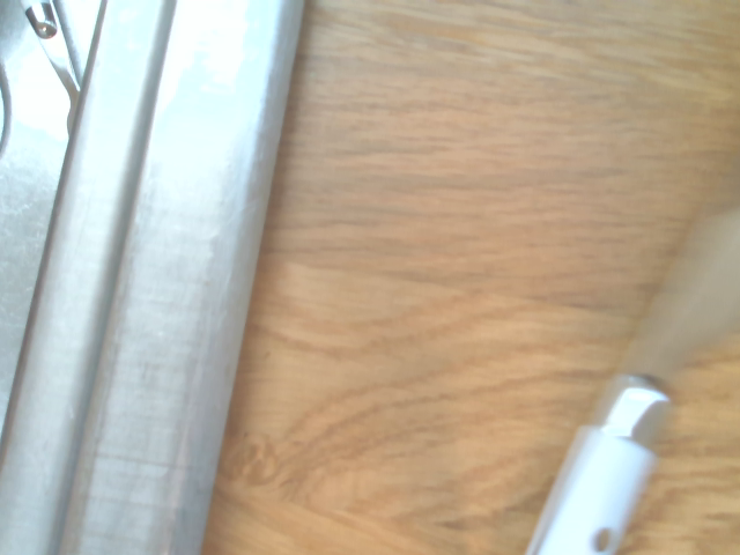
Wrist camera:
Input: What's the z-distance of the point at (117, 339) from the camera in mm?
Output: 137
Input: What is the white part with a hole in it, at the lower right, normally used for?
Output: It is a handle for holding the utensil.
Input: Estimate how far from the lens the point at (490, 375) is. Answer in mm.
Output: 150
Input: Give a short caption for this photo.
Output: White-handled utensil on a wooden surface
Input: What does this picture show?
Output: A blurry close view of a wood-grain surface with a shiny silver edge along the left and part of a white-handled utensil at the lower right.
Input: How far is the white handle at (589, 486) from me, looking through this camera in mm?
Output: 143
